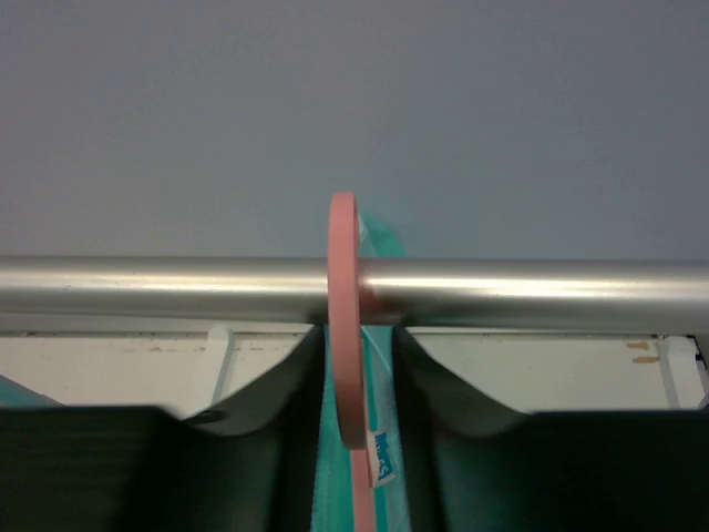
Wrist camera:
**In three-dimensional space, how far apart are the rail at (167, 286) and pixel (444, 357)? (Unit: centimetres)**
Approx. 46.8 centimetres.

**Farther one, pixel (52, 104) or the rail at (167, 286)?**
Pixel (52, 104).

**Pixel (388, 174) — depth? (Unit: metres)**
Approx. 0.396 metres.

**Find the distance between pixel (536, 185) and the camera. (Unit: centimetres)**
Approx. 39.5 centimetres.

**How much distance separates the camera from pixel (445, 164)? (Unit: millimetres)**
Approx. 382 millimetres.

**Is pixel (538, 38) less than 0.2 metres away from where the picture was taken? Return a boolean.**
False

